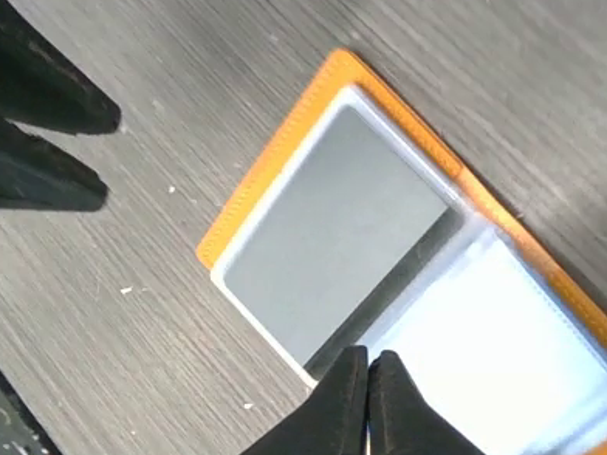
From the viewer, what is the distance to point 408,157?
211 mm

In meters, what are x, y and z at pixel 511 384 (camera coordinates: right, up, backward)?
(0.065, -0.049, -0.201)

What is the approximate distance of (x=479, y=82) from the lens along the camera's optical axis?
0.205 m

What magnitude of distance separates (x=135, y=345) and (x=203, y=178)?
0.092 meters

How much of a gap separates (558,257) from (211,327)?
149 millimetres

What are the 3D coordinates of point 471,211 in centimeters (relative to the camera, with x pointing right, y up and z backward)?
(5.2, 0.5, -20.2)

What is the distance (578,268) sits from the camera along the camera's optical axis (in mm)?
195

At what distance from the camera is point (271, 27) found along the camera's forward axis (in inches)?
9.64

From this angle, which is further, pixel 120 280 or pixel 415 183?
pixel 120 280

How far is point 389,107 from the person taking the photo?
0.715 feet

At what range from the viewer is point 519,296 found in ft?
0.642

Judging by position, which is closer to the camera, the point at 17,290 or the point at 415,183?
the point at 415,183

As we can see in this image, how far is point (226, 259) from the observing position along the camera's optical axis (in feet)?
0.842

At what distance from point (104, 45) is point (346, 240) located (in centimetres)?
14.1

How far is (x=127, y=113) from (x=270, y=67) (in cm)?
7.6

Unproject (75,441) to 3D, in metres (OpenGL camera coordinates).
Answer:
(-0.118, -0.112, -0.356)

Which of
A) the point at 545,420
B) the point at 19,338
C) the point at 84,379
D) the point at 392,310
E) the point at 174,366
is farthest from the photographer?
the point at 19,338

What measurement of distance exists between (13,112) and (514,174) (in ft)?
0.476

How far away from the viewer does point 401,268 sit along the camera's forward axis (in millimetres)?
217

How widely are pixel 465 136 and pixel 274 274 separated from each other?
8.4cm

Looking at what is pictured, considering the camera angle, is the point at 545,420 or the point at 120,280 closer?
the point at 545,420

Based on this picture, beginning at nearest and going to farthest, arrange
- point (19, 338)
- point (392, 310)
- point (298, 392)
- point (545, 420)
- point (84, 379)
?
point (545, 420) < point (392, 310) < point (298, 392) < point (84, 379) < point (19, 338)

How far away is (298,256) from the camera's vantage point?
0.783 ft
